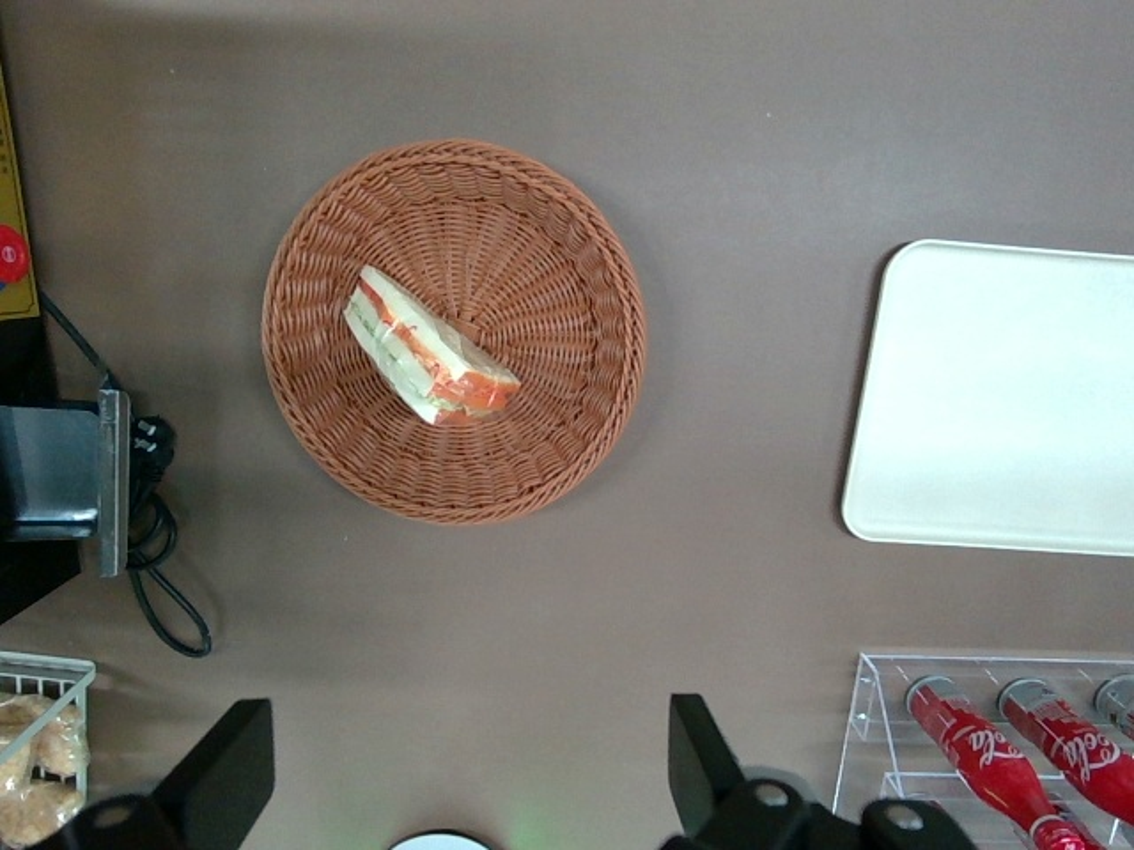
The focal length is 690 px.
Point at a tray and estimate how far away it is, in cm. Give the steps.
Location: (994, 434)
Opposite edges: (987, 545), (1005, 247)
Size in pixels = √((1005 - 987)² + (545 - 247)²) = 299 px
Physical size ≈ 26.6 cm
Depth = focal length × physical size / size in pixels = 690 × 26.6 / 299 = 61.4 cm
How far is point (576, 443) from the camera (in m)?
0.56
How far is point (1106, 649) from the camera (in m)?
0.66
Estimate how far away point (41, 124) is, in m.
0.54
